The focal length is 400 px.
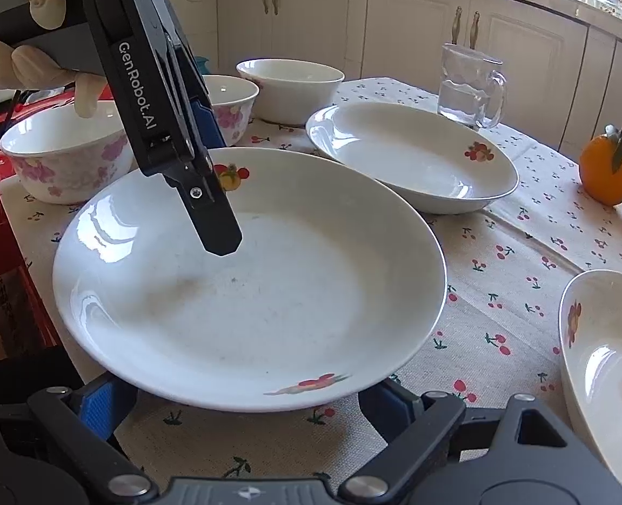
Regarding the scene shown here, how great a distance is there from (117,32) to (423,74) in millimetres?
1291

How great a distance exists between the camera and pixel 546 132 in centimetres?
101.0

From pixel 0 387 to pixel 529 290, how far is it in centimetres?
39.0

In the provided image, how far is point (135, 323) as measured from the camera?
144 mm

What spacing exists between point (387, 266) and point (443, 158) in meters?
0.233

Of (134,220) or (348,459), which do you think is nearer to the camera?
(348,459)

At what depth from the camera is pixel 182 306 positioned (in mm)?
162

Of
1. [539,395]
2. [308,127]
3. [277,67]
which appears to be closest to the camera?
[539,395]

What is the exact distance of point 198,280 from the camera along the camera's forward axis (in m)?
0.174

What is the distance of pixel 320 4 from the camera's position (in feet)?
4.355

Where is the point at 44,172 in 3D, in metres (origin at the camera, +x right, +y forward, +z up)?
(-0.168, 0.213, 0.055)

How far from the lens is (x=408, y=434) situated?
0.240 ft

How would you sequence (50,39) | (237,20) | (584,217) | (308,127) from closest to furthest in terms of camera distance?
(50,39) < (308,127) < (584,217) < (237,20)

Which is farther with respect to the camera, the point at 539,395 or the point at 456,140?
the point at 456,140

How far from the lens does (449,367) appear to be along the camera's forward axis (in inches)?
7.19

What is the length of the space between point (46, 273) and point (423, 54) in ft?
4.252

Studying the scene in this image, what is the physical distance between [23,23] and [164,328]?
0.525ft

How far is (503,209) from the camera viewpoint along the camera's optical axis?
317 millimetres

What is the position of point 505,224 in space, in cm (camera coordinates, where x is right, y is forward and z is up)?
(15.6, 29.5, 2.4)

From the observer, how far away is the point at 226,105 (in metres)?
0.289

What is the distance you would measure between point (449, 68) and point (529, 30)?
77.3 centimetres

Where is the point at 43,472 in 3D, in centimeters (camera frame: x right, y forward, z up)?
(-4.2, 4.7, -3.6)

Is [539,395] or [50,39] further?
[539,395]
